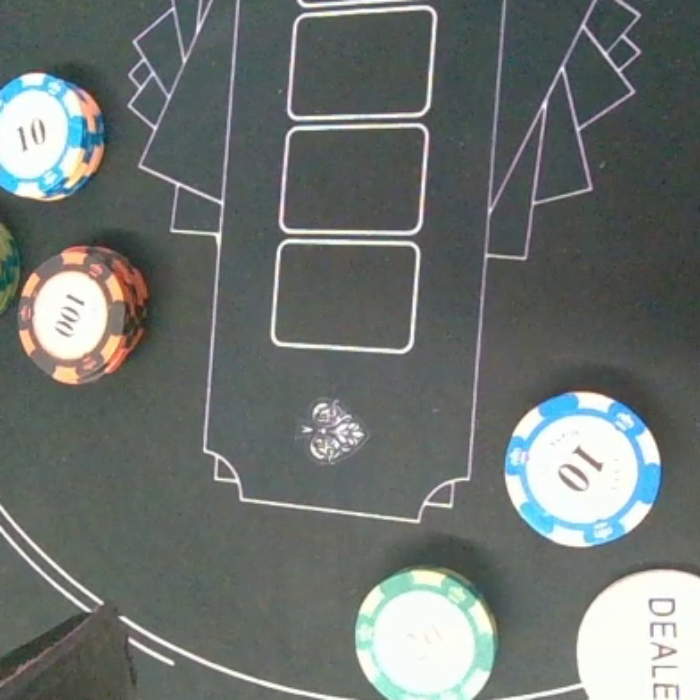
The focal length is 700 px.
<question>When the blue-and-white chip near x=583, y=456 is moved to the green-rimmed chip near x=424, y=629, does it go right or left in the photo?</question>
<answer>left</answer>
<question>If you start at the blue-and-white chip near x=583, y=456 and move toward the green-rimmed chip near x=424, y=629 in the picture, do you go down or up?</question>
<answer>down</answer>
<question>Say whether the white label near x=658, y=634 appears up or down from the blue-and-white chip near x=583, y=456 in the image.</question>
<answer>down</answer>
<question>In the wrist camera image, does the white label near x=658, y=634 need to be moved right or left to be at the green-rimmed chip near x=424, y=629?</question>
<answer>left</answer>
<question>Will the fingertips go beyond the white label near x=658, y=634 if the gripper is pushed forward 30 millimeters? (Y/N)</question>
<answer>N</answer>
